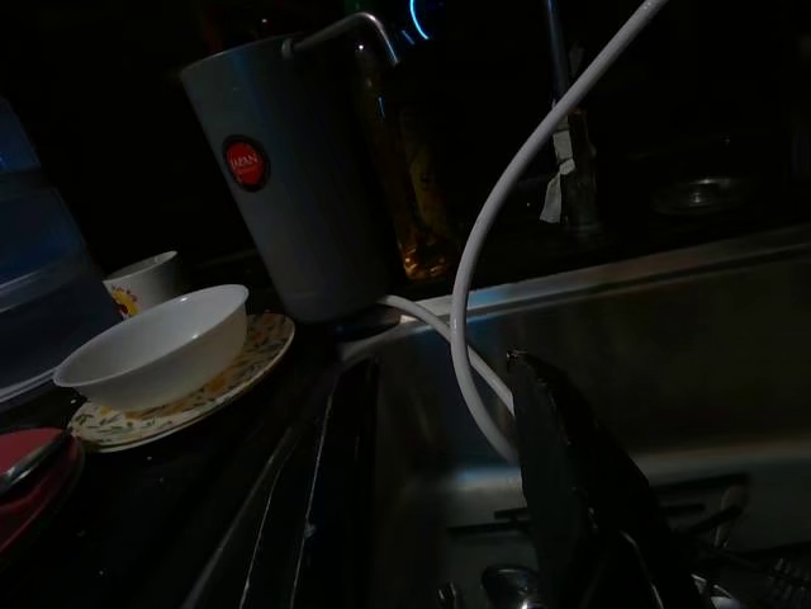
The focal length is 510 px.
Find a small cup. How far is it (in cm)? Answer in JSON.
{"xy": [150, 282], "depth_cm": 55.8}
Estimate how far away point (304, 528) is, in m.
0.062
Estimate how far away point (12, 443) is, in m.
0.375
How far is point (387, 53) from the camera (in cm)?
33.8
